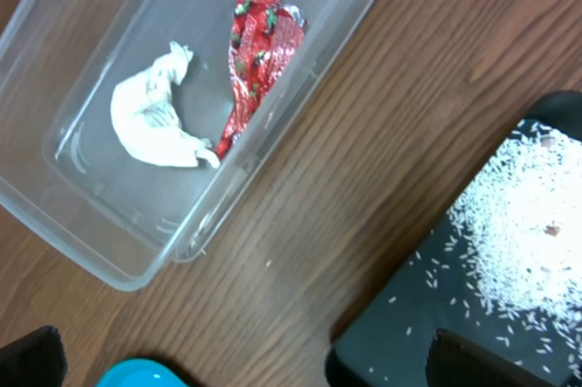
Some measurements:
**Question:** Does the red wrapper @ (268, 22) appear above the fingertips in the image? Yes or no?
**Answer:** Yes.

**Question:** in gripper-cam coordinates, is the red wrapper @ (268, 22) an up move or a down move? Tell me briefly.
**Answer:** Should be up.

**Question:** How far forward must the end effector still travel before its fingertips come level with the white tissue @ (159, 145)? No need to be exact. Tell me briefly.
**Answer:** 23 centimetres forward.

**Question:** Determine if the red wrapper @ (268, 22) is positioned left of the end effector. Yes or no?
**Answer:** No.

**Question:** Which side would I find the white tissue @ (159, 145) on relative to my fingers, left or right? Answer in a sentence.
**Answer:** It's left for the white tissue @ (159, 145).

